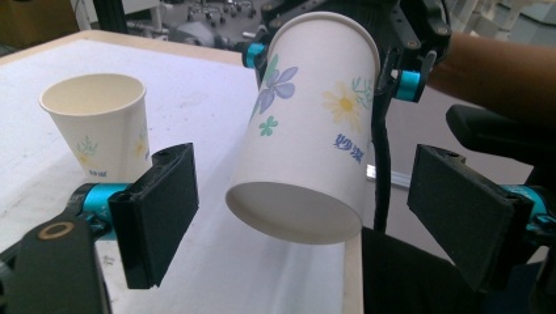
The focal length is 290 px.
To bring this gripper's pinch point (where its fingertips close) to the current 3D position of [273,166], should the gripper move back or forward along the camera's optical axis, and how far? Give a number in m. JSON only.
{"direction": "back", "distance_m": 0.019}

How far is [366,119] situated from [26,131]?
1.154 feet

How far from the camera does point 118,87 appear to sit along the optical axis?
0.806 feet

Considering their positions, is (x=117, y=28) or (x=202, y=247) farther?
(x=117, y=28)

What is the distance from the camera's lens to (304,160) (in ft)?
0.312

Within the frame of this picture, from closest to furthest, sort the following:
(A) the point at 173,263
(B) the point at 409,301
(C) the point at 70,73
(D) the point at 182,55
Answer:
1. (A) the point at 173,263
2. (B) the point at 409,301
3. (C) the point at 70,73
4. (D) the point at 182,55

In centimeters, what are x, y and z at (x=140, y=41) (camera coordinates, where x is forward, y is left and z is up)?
(56.9, 27.6, 23.3)

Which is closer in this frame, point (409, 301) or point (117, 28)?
point (409, 301)

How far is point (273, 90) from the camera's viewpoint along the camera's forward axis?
0.379ft

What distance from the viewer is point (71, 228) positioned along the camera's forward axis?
0.061 m

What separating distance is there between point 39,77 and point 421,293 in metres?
0.552

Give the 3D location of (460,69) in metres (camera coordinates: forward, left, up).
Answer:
(0.278, -0.180, 0.086)

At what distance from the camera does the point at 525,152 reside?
1.031 feet

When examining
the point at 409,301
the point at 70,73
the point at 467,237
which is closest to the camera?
the point at 467,237

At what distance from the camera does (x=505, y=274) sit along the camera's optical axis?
0.210 ft

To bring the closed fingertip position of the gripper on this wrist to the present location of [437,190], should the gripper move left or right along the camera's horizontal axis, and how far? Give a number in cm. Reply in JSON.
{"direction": "right", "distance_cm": 3.6}

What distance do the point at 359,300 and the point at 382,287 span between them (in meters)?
0.128

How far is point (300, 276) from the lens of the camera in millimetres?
202

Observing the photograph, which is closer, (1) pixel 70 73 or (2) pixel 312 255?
(2) pixel 312 255

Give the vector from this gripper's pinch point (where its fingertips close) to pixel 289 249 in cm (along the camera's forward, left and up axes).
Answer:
(10.5, 0.1, -6.4)

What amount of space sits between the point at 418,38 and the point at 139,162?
231 mm

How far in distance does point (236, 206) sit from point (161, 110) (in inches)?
11.36

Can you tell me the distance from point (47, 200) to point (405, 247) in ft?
1.225

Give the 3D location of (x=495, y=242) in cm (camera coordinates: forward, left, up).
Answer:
(6.2, -4.8, -1.9)

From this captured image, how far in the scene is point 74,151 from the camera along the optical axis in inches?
8.57

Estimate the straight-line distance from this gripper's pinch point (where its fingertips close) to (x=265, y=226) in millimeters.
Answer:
27

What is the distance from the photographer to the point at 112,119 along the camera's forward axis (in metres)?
0.201
